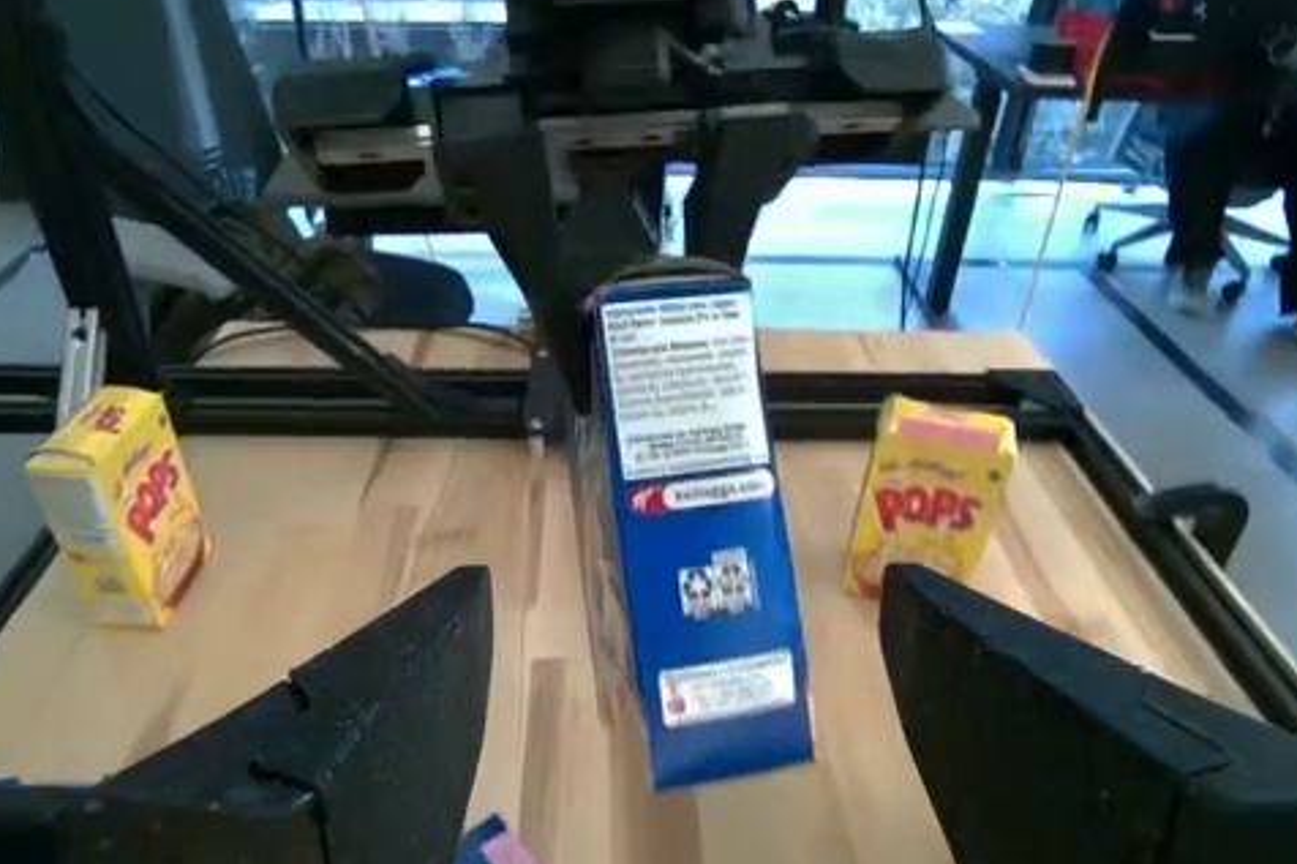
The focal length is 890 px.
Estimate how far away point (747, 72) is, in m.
0.24
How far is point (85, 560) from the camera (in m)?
0.49
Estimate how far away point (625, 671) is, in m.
0.22
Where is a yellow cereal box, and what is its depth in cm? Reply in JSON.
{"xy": [110, 478], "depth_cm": 46.6}
